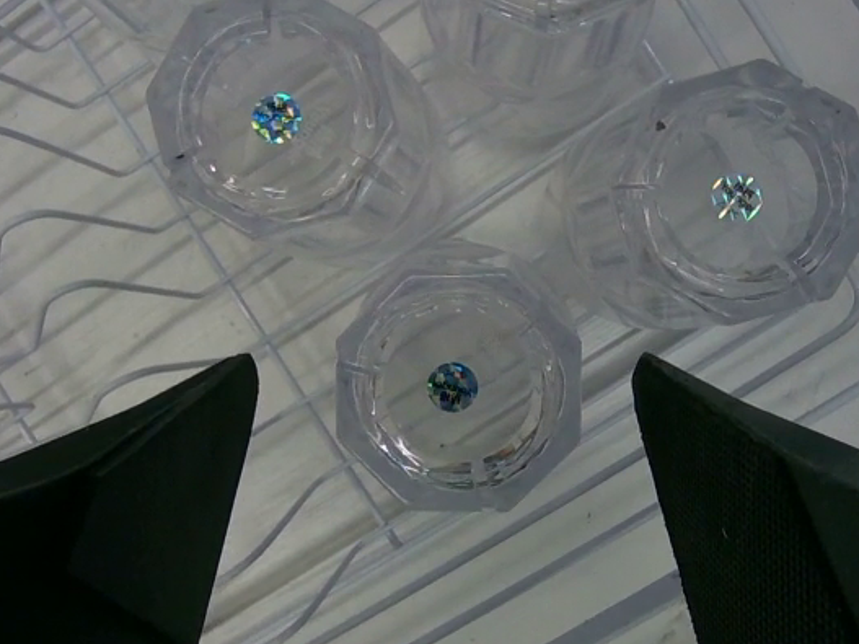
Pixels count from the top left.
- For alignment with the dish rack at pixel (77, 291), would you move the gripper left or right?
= left
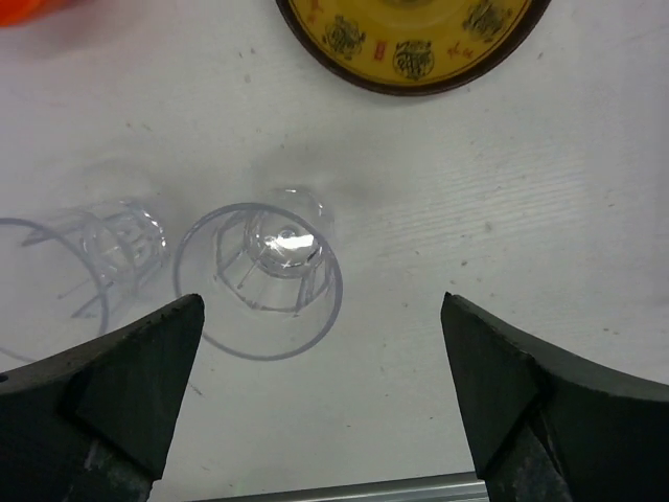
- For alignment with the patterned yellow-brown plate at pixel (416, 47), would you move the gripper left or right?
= right
